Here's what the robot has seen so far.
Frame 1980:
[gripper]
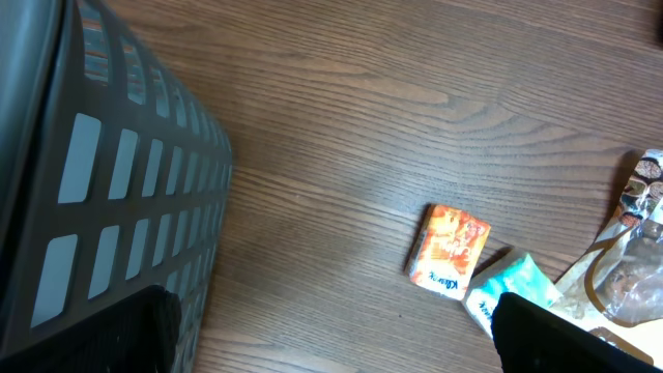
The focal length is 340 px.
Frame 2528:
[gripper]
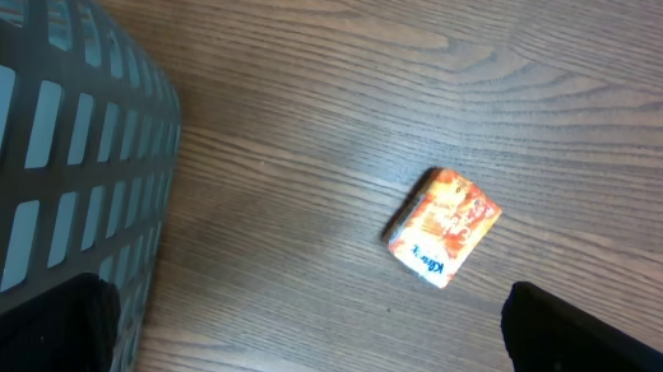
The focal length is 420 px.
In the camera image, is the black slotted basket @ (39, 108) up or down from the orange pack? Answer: up
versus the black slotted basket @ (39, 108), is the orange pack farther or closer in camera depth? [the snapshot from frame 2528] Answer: farther
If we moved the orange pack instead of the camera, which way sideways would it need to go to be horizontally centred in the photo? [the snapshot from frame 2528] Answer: left
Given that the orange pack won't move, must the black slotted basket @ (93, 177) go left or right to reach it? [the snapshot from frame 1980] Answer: right
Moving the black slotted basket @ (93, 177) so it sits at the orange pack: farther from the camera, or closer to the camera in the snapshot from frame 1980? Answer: farther
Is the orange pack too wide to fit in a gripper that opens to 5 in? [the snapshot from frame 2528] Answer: no
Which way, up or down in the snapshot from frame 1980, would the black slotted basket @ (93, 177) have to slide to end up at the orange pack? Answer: down
